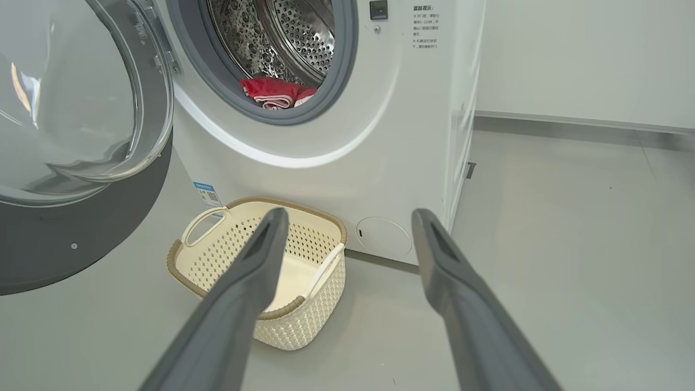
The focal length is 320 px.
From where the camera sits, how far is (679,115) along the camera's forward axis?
2.737 feet

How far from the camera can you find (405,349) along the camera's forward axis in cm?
52.6

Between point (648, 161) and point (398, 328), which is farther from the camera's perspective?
point (648, 161)

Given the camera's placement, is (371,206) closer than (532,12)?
Yes

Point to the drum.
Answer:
(299,28)

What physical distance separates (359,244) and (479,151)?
57.1cm

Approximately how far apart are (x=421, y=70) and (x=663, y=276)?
61.9 cm

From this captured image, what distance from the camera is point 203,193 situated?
2.522 feet

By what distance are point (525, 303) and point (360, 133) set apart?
0.427m

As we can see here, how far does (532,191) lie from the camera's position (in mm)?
833

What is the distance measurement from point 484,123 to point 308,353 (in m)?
0.983

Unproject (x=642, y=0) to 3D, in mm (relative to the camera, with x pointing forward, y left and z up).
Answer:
(730, -667, 441)

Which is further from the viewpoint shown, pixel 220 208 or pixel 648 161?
pixel 648 161

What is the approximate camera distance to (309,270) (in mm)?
679

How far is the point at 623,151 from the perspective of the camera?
94.0 cm

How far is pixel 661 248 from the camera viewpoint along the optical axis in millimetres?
648

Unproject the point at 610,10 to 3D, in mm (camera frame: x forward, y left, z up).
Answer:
(762, -614, 433)

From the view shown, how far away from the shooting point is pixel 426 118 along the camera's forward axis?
0.449 meters
